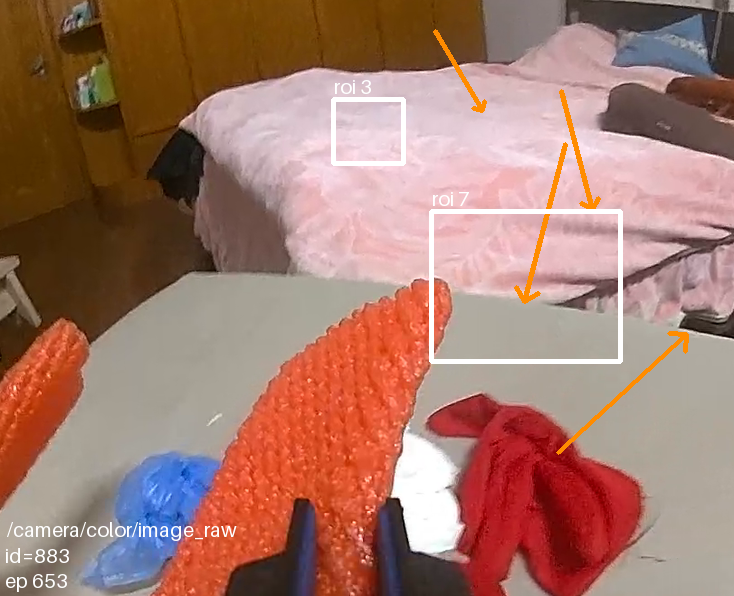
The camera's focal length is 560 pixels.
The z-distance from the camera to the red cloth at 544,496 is 10.5 inches.
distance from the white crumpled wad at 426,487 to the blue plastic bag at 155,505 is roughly 5.6 inches
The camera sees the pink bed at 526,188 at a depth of 28.6 inches.
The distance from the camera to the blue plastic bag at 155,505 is 10.2 inches.
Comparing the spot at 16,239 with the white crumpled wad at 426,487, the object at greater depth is the spot at 16,239.
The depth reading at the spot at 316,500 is 4.9 inches.
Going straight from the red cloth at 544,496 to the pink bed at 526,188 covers 21.3 inches.
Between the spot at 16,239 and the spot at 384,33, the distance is 100.1 inches.
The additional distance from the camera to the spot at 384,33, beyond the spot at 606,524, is 115.0 inches.
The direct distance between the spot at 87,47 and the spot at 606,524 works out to 133.4 inches.
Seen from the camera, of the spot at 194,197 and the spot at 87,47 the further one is the spot at 87,47.
